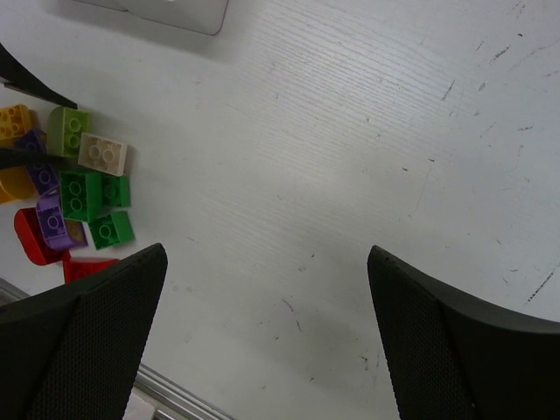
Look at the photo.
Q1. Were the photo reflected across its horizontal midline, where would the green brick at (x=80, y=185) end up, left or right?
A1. left

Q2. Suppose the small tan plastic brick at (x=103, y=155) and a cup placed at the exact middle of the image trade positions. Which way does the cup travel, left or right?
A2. left

